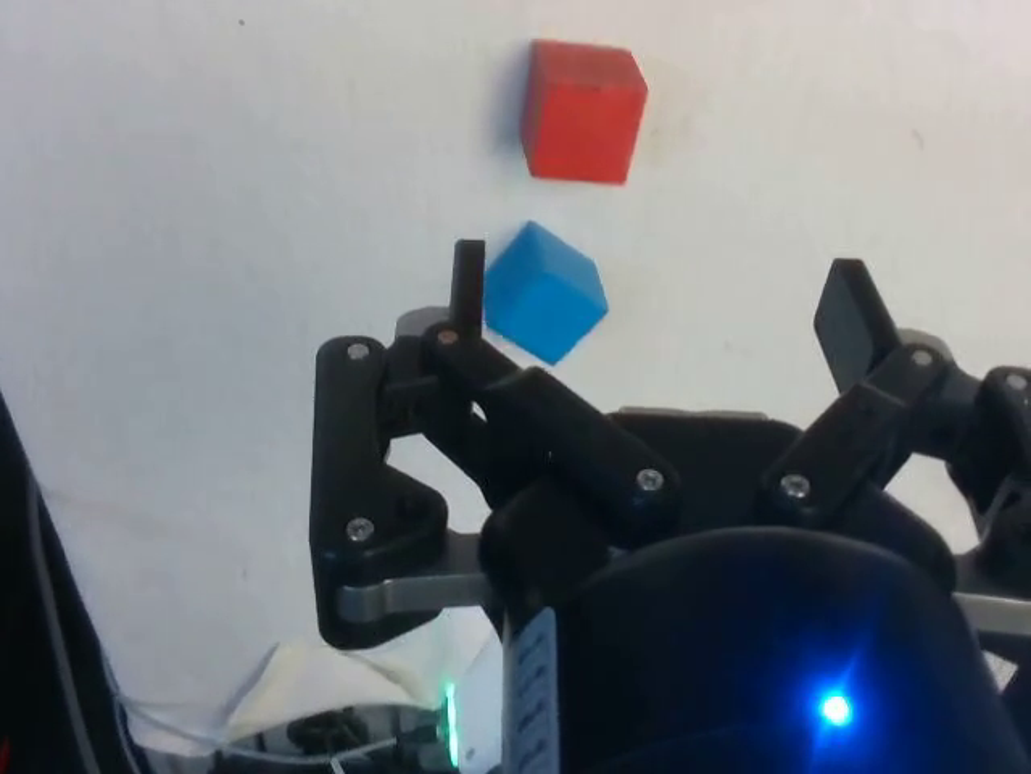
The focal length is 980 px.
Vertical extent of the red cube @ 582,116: 5.2 centimetres
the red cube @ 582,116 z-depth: 46.0 centimetres
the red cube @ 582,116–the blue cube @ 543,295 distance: 10.2 centimetres
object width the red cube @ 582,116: 5.8 centimetres
